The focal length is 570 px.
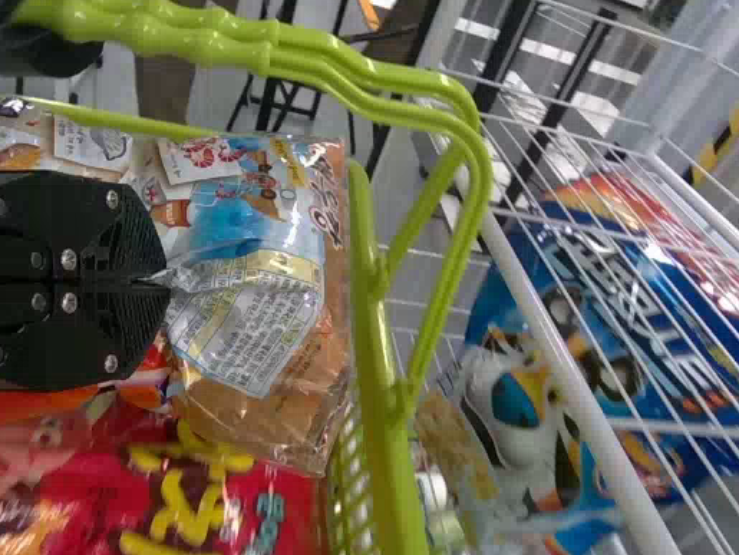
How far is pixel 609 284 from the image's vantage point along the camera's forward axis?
441 millimetres

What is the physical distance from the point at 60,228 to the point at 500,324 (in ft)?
1.396

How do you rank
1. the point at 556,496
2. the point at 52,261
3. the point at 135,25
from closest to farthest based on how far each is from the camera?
the point at 52,261, the point at 135,25, the point at 556,496

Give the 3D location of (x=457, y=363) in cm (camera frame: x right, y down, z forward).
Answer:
(8.2, 8.1, 53.2)

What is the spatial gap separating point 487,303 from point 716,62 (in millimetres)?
294

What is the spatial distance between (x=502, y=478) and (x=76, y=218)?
407 millimetres

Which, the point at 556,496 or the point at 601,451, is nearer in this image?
the point at 601,451

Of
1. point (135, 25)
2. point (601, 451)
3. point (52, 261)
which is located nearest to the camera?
point (52, 261)

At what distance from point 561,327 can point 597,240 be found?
77 mm

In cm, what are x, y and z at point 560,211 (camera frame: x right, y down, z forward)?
(16.4, -5.7, 48.9)

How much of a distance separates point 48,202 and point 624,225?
0.445 meters

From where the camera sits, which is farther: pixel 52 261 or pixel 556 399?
pixel 556 399

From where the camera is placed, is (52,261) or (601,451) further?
(601,451)

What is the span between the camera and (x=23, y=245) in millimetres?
112

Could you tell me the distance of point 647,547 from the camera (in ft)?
0.671

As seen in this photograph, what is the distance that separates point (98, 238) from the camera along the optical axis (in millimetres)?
140

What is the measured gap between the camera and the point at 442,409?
1.724 ft

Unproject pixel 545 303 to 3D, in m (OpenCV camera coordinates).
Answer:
(0.145, 0.021, 0.468)

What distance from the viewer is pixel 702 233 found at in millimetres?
471

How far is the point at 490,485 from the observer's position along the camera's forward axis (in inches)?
18.24

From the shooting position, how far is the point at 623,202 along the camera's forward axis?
1.617ft

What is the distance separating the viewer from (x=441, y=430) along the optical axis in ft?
1.714

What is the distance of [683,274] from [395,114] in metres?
0.335
